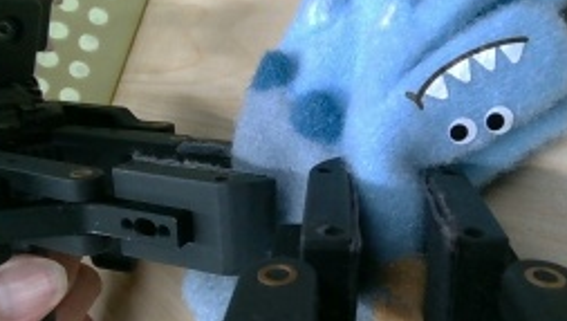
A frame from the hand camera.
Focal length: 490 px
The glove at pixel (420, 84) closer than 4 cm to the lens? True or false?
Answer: false
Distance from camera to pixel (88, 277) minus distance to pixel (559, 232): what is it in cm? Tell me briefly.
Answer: Behind pixel (559, 232), at a greater camera distance, sits pixel (88, 277), by 9.4 cm.
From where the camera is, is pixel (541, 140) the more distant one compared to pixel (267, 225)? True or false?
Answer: false
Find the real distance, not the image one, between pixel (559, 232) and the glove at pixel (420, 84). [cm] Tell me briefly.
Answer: Measured in 3D, the distance from pixel (559, 232) to the glove at pixel (420, 84) is 4.2 cm.
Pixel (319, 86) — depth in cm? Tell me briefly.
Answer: The depth of pixel (319, 86) is 11.9 cm.
